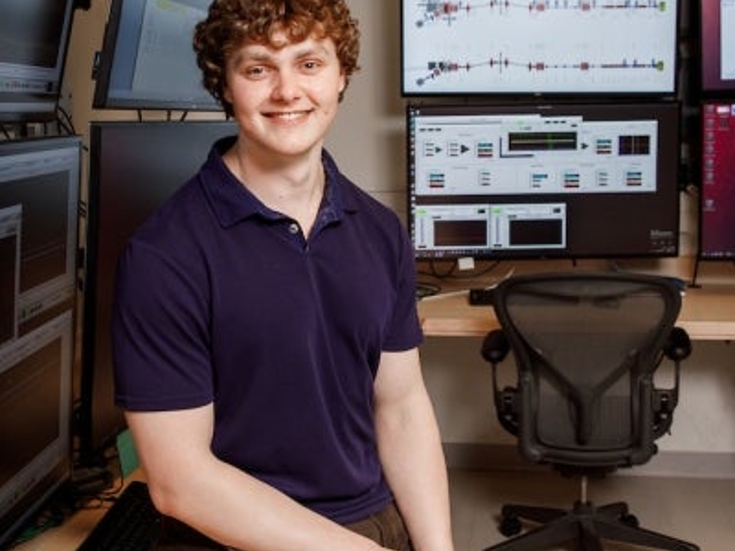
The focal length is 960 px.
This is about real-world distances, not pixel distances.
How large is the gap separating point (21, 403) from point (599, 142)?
248 centimetres

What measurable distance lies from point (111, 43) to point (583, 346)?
5.67 ft

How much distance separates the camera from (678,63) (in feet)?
11.3

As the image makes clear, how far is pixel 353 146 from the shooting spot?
3.67 metres

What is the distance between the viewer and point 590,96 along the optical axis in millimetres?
3422

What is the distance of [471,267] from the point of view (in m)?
3.63

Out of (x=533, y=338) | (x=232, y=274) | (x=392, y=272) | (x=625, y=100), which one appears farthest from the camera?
(x=625, y=100)

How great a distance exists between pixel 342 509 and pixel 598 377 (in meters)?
1.68

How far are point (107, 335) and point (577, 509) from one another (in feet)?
6.66

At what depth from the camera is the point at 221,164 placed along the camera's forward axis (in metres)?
1.33

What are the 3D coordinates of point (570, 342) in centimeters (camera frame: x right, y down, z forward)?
(59, 19, 287)

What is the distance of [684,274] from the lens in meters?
3.65

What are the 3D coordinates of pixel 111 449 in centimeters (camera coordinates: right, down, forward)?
(-49, 33, 182)

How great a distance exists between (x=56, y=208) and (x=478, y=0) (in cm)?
230

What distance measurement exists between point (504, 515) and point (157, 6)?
2138 millimetres

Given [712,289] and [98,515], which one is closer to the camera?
[98,515]

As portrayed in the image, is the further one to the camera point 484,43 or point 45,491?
point 484,43

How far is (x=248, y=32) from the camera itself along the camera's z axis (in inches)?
49.7

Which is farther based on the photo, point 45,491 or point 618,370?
point 618,370

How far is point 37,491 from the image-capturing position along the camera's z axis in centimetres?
140

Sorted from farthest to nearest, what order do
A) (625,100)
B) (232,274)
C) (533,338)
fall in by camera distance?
1. (625,100)
2. (533,338)
3. (232,274)

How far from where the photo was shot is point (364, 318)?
4.47 feet

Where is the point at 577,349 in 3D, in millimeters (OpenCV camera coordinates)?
(608, 214, 2873)
